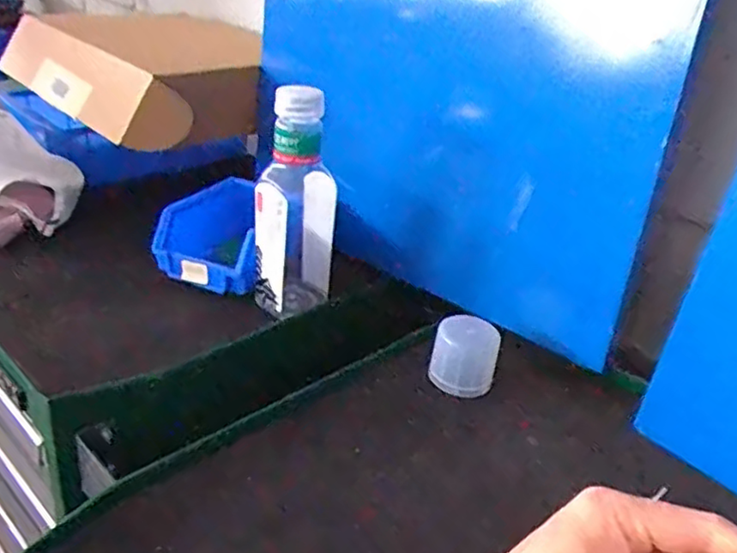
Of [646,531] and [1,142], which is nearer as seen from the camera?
[646,531]

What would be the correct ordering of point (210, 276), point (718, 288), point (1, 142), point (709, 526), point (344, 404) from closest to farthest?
1. point (709, 526)
2. point (718, 288)
3. point (344, 404)
4. point (210, 276)
5. point (1, 142)

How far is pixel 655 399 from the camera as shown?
505mm

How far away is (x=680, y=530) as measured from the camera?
280mm

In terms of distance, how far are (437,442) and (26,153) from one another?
562 mm

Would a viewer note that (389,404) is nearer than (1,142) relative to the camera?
Yes

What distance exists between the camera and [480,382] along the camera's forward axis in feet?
1.750

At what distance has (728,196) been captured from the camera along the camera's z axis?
17.85 inches

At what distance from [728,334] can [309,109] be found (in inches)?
14.11

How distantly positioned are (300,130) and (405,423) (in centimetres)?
26.6

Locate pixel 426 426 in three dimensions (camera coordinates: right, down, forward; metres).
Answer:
(0.051, 0.131, 0.580)

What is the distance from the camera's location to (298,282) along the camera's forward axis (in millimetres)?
647

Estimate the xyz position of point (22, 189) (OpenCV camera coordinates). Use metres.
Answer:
(-0.385, -0.097, 0.716)

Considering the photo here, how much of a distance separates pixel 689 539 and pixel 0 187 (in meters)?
0.705

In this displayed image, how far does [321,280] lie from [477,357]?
0.595ft

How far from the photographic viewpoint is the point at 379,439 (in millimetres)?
570

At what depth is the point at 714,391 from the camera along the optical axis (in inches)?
19.54

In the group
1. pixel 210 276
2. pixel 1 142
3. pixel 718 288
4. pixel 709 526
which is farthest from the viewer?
pixel 1 142

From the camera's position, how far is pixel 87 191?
2.480 feet

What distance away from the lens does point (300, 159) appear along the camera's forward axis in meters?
0.571

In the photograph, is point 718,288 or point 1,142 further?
point 1,142

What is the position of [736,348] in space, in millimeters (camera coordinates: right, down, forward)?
(263, 51, 487)

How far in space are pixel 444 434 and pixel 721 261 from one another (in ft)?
0.851
